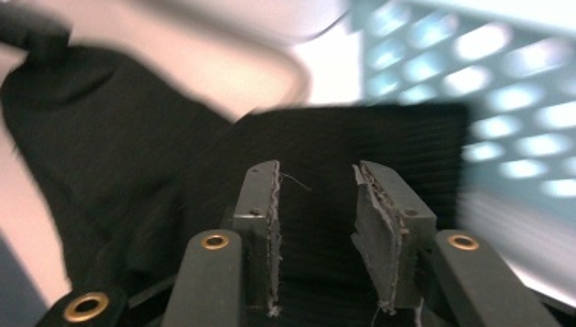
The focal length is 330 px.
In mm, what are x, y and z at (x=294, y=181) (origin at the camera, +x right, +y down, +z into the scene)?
(2, 7, 127)

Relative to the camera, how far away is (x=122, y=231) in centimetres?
14.1

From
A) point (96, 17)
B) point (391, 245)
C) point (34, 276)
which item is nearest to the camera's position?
point (391, 245)

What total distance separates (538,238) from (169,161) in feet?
0.55

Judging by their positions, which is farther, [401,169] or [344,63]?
[344,63]

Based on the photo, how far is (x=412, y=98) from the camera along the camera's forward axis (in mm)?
126

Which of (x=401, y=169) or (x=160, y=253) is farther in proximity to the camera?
(x=160, y=253)

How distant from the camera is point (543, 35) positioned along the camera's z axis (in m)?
0.09

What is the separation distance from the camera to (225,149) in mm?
161

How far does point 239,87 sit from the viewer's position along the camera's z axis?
0.20 m

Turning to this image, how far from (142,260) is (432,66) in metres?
0.13

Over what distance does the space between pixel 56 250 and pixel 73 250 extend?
0.053 feet

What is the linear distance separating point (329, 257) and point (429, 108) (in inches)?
2.29

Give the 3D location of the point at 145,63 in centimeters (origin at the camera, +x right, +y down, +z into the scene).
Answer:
(-9.5, -6.7, 22.1)

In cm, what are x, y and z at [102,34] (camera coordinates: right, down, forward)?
(-14.4, -10.1, 25.7)

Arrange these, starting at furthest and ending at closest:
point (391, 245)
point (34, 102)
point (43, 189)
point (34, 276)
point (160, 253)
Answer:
point (34, 102)
point (43, 189)
point (34, 276)
point (160, 253)
point (391, 245)

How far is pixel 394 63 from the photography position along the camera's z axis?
0.12 metres

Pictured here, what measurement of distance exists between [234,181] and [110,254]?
0.190 feet

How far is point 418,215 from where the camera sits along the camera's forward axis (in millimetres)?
71

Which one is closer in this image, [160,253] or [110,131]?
[160,253]

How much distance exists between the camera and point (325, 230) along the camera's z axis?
0.11 metres

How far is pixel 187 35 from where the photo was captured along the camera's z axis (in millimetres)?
240

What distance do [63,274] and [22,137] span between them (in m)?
0.10
